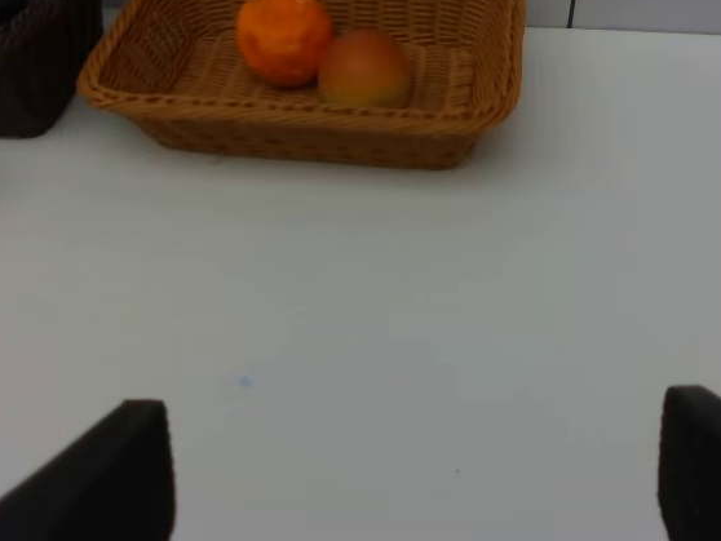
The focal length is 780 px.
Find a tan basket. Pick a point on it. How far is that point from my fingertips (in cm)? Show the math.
Where the fingertips would meet: pixel (419, 436), depth ≈ 12.0 cm
Tan basket: pixel (312, 134), depth ≈ 53.3 cm
Forward = object depth − fingertip depth = 53.3 − 12.0 = 41.3 cm
Right of the fingertips ≈ -5.7 cm
Down from the fingertips ≈ -10.0 cm
Distance = √(forward² + right² + down²) = √(41.3² + (-5.7)² + (-10.0)²) = 42.9 cm
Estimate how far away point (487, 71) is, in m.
0.576
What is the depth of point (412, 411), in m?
0.428
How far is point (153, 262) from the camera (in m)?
0.511
